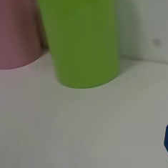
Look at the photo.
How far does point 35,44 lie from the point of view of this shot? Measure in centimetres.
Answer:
The camera is 73.9 centimetres from point 35,44.
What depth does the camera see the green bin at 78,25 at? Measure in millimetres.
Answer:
Approximately 507 millimetres.
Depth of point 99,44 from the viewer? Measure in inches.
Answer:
Close to 21.3 inches.
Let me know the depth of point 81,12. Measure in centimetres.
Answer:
Point 81,12 sits about 49.2 centimetres away.
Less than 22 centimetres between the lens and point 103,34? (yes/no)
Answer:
No.
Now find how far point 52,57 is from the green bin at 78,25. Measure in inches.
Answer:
Around 4.3 inches.
